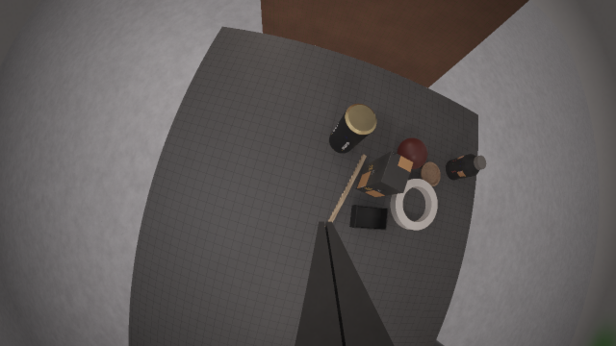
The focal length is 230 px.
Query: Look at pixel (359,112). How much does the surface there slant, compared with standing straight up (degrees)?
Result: 90
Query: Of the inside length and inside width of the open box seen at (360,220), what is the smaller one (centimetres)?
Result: 4.0
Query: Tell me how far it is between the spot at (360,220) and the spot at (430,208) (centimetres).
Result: 16.3
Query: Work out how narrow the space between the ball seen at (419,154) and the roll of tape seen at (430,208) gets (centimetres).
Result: 2.0
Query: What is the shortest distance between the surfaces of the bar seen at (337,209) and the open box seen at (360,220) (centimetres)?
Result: 2.0
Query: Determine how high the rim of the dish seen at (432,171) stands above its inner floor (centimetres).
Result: 0.7
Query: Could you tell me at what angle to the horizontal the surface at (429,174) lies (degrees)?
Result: 1
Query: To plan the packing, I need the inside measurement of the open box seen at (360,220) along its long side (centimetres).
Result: 6.3
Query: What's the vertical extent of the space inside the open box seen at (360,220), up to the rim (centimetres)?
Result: 3.0
